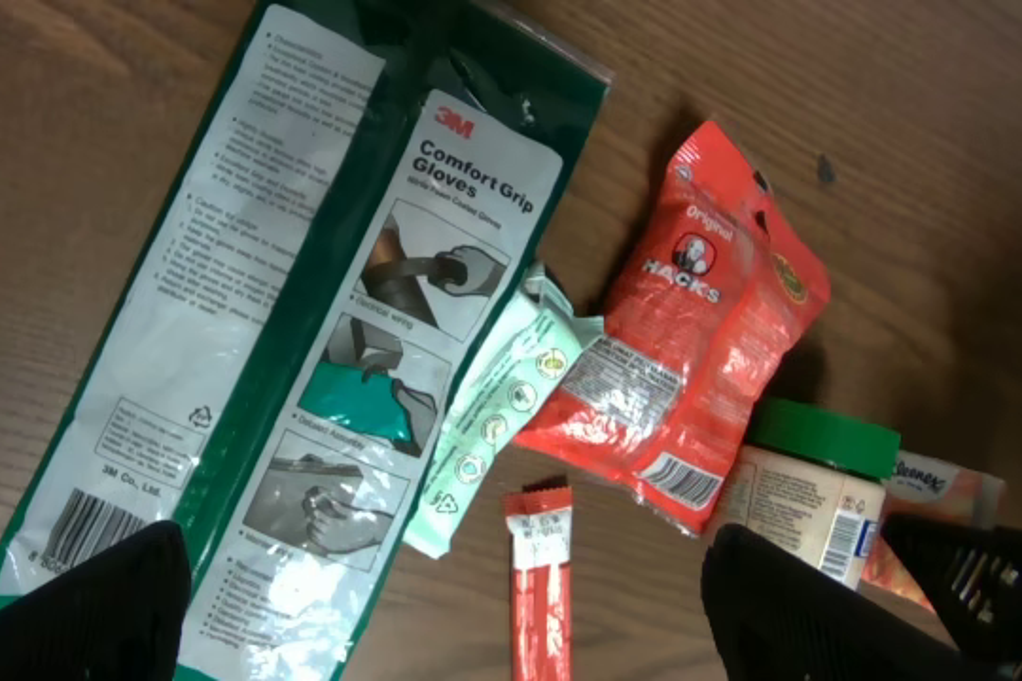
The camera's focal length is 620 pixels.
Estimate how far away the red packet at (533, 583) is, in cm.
30.4
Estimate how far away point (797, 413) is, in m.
0.275
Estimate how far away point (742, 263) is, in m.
0.264
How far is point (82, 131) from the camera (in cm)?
22.4
